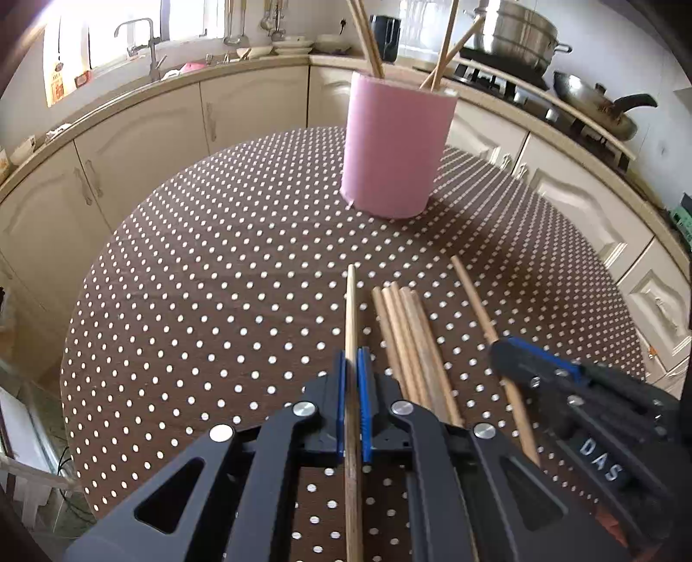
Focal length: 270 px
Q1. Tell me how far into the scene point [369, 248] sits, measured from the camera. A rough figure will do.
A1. 19 cm

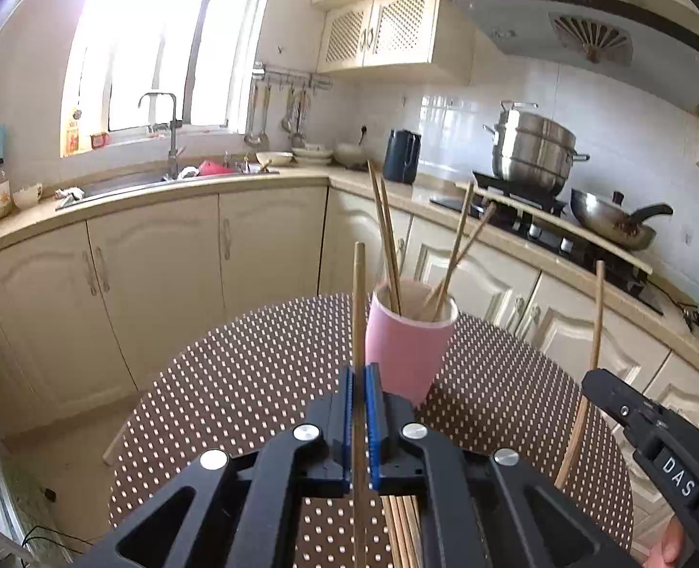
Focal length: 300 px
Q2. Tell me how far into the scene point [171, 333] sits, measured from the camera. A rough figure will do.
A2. 91 cm

